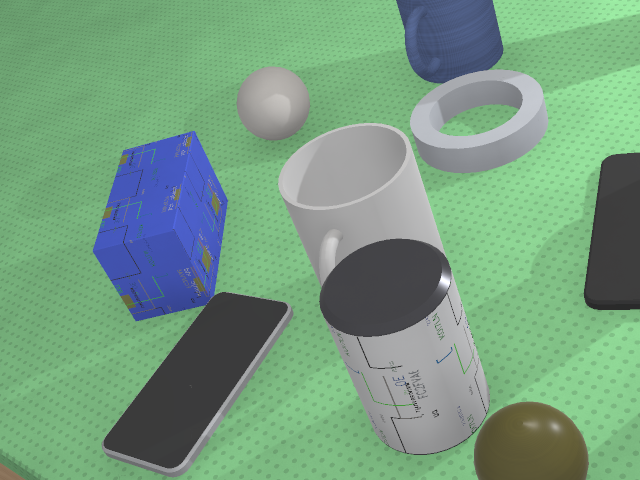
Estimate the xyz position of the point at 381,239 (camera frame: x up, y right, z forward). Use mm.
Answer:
(0, 38, 600)

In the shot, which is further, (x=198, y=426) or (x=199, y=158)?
(x=199, y=158)

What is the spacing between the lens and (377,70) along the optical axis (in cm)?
91.5

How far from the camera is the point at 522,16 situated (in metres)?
0.91

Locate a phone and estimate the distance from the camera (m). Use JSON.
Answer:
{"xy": [197, 383], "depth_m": 0.655}

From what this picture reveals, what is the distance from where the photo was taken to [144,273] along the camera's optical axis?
709 millimetres

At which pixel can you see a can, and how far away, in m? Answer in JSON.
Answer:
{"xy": [407, 345], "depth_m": 0.499}

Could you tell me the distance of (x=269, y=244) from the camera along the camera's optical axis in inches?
29.99

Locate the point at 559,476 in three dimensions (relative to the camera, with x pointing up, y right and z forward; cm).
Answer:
(-11.6, 11.8, 47.3)

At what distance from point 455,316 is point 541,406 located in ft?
0.21

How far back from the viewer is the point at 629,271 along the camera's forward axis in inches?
23.89

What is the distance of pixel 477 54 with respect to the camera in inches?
33.10

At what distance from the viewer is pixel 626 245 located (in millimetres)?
625

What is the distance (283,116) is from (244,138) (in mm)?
75

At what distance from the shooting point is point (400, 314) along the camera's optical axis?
494 millimetres

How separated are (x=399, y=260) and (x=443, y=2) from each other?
1.166 feet

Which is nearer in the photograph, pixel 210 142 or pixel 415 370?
pixel 415 370

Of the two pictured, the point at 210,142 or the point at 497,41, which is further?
the point at 210,142

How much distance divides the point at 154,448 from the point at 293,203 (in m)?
0.18
